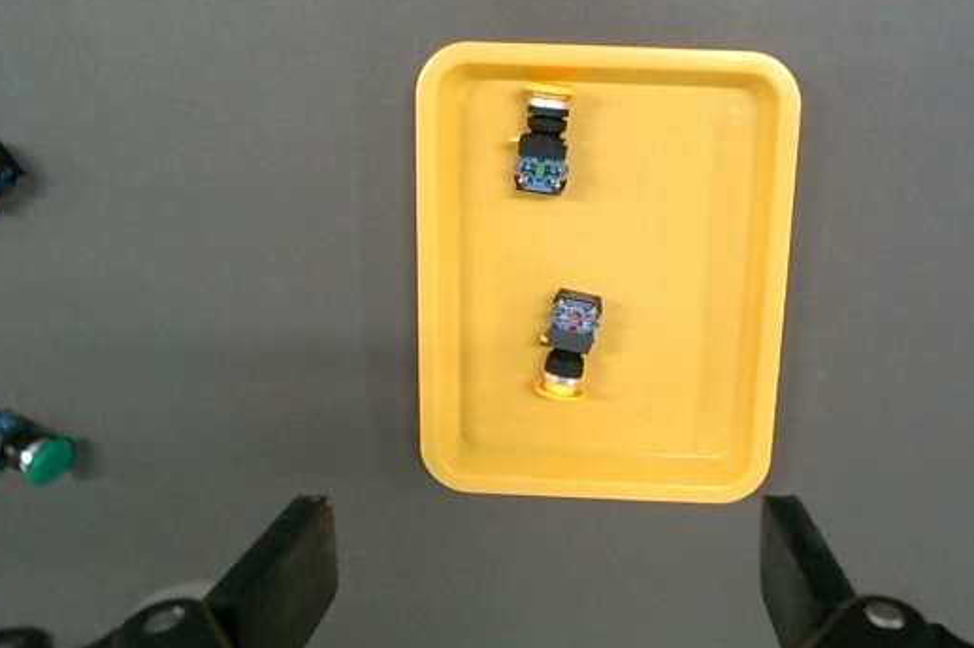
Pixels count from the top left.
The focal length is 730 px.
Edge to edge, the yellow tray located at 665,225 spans 26.5 cm.
